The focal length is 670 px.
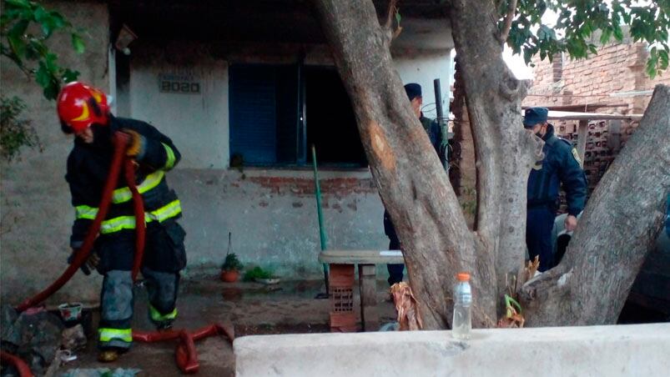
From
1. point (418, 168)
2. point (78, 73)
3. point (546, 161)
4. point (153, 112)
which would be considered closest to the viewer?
point (418, 168)

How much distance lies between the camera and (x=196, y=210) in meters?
7.17

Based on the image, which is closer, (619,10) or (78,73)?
(78,73)

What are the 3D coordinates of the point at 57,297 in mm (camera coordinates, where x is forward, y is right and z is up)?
(5227, -2167, -849)

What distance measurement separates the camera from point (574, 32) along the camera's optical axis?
6.39 metres

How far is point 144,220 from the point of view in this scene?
420 cm

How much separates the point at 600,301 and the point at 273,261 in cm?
445

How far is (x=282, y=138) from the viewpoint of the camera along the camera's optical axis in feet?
24.5

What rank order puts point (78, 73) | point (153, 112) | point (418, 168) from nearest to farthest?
1. point (418, 168)
2. point (78, 73)
3. point (153, 112)

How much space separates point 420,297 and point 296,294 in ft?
11.3

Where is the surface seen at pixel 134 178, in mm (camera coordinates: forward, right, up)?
(4141, -1237, 59)

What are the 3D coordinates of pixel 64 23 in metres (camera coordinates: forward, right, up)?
(3.23, -1.30, 0.79)

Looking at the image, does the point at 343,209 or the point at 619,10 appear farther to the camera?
the point at 343,209

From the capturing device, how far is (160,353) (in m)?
4.55

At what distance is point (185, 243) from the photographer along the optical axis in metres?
7.15

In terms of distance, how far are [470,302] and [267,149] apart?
4.78 meters

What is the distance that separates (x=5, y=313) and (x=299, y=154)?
12.2 feet

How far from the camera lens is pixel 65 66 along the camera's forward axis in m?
5.23

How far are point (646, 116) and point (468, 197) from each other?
312 centimetres

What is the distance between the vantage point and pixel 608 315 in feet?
11.2

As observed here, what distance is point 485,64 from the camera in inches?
143

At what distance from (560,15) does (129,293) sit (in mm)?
4612

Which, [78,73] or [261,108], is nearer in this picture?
[78,73]
